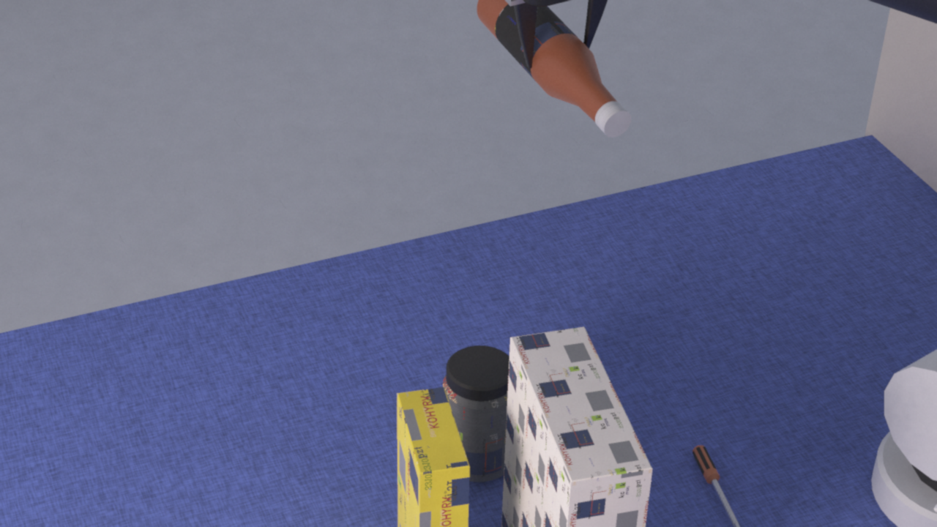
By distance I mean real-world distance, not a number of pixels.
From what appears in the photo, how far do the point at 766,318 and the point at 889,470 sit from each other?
252mm

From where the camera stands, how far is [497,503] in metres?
1.34

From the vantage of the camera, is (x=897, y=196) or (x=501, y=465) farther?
(x=897, y=196)

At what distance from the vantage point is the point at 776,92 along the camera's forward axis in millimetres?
3535

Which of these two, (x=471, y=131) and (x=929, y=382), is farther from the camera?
(x=471, y=131)

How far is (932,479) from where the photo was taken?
4.237 ft

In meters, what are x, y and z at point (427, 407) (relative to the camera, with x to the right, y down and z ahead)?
(-0.031, 0.108, 1.208)

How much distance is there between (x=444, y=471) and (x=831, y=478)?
0.40 metres

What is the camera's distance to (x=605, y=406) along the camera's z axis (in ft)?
3.74

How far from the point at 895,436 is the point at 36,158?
2.34 metres

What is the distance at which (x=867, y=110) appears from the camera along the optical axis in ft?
11.42

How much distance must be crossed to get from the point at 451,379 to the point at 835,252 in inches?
20.41

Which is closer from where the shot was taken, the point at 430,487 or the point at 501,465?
the point at 430,487

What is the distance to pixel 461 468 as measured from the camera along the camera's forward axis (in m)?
1.16

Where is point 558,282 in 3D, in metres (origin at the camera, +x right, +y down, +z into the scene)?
(0.089, 0.018, 1.589)

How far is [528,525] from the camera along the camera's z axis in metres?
1.22

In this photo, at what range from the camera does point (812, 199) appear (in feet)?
5.62

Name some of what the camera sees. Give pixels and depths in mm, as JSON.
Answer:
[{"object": "bottle", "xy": [558, 64], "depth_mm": 1558}]
